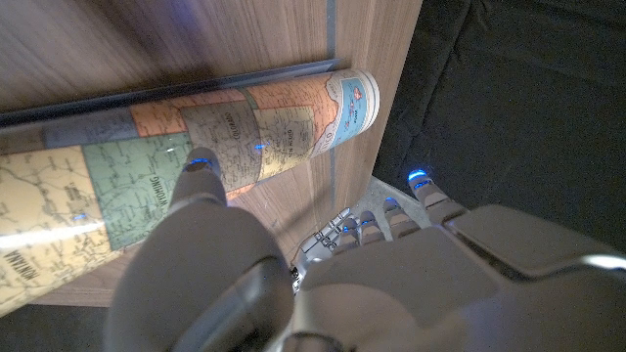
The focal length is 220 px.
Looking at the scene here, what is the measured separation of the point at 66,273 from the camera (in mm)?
139

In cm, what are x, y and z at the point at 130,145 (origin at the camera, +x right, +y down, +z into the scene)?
(-12.4, -2.6, 14.7)

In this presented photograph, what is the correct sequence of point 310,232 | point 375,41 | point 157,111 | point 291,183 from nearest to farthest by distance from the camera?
point 157,111, point 375,41, point 291,183, point 310,232

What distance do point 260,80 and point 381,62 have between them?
12.45 inches

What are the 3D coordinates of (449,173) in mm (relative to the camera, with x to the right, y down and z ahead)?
(503, -45, 806)

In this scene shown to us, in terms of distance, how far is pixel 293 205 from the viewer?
57.3 centimetres

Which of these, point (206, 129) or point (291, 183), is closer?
point (206, 129)

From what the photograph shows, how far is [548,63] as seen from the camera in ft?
1.448

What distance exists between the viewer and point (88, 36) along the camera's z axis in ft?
0.495

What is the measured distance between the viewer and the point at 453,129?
677 mm

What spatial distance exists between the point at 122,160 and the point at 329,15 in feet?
0.936

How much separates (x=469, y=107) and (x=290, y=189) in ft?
1.759

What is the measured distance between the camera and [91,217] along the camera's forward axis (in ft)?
0.441

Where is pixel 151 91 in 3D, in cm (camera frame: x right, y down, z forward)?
(-13.9, -7.5, 18.6)

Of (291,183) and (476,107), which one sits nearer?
(291,183)

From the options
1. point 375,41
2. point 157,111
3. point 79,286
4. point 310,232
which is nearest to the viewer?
point 157,111

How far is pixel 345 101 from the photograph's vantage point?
28.9 centimetres

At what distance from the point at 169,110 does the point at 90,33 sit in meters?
0.063

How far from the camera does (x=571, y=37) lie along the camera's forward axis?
1.312ft

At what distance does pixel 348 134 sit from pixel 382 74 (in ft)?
0.864

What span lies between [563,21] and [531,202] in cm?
48.7

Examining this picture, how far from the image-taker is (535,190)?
641mm

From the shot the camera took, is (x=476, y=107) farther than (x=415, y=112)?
No
